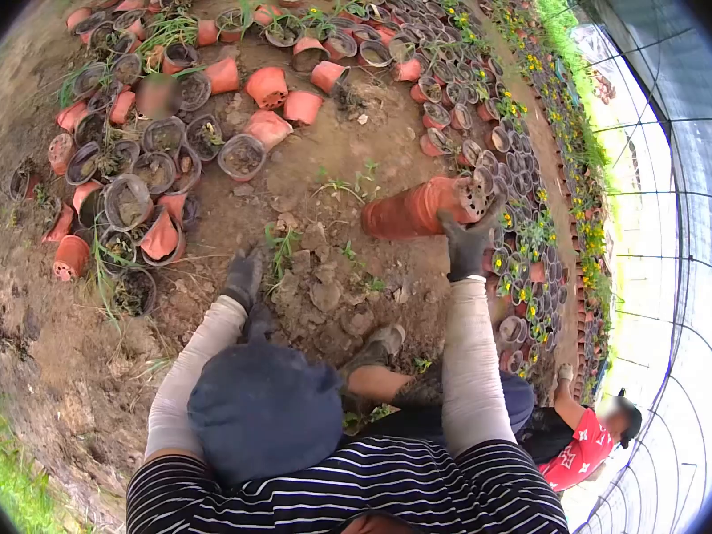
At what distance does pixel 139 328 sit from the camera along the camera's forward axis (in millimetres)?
458

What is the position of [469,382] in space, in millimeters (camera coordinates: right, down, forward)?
(163, 164, 344)

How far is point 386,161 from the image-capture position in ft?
2.366

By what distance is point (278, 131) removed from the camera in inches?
21.24

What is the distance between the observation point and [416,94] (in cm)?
74.1

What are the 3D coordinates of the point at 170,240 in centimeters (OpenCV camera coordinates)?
(-32.4, -4.9, 40.1)

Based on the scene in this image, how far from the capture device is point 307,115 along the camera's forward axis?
1.819 ft

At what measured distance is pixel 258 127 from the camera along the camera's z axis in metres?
0.514

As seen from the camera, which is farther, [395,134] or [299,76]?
[395,134]

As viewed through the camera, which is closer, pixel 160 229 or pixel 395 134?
pixel 160 229

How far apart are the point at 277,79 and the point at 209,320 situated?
509 millimetres

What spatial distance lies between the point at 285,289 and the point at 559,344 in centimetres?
169.4

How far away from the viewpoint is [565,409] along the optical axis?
80.7cm

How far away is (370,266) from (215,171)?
0.444 meters

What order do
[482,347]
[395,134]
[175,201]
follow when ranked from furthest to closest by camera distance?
[395,134]
[175,201]
[482,347]

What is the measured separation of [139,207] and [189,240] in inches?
6.02

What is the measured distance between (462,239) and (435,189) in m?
0.096

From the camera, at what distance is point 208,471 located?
0.506 feet

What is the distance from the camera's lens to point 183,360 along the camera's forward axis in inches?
12.33

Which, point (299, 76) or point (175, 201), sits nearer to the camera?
point (175, 201)

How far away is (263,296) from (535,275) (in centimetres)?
101.0

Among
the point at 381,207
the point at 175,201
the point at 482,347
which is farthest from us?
the point at 381,207

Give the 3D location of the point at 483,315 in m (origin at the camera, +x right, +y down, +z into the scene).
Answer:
(0.193, 0.073, 0.381)
